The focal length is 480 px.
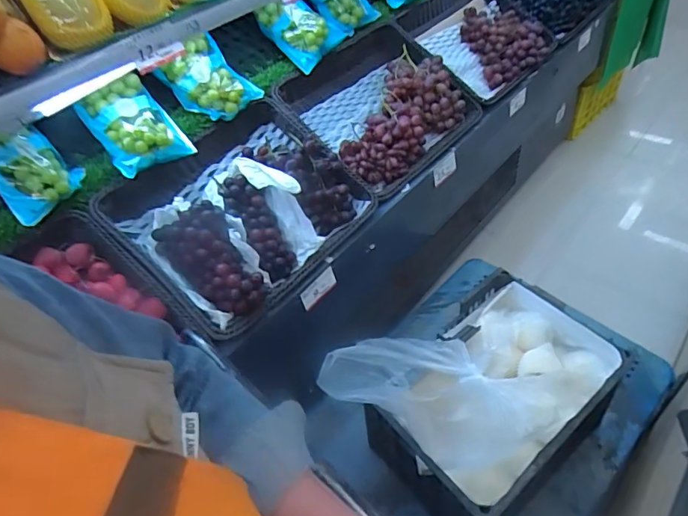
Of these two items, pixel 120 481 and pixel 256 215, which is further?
pixel 256 215

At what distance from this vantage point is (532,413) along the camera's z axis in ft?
2.820

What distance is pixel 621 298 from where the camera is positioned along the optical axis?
64.79 inches

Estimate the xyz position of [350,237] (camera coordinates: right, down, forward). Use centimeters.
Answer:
(1.5, -4.7, 109.2)

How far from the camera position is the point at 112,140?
0.991 metres

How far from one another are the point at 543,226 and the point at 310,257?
136.0cm

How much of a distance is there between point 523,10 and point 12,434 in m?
1.966

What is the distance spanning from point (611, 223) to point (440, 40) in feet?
3.506

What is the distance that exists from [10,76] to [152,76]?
1.432 feet

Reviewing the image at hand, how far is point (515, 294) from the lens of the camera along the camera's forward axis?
117.9cm

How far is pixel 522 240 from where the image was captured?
1.995 meters

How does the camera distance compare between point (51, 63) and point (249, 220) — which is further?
point (249, 220)

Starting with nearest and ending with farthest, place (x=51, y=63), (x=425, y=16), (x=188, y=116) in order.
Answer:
(x=51, y=63)
(x=188, y=116)
(x=425, y=16)

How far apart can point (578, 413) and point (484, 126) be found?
803 millimetres

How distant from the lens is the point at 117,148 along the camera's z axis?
98.1 centimetres

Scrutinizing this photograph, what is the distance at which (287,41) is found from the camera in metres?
1.298

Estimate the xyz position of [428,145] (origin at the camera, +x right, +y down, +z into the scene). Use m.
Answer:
(0.237, -0.316, 1.344)

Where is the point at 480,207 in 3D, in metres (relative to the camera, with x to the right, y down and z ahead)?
(0.547, -0.203, 1.919)

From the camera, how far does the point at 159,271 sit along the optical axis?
961mm

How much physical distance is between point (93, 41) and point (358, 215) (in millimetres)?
615

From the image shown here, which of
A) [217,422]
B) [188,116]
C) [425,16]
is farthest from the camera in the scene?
[425,16]

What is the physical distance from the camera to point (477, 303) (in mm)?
1168

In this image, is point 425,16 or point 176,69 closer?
point 176,69
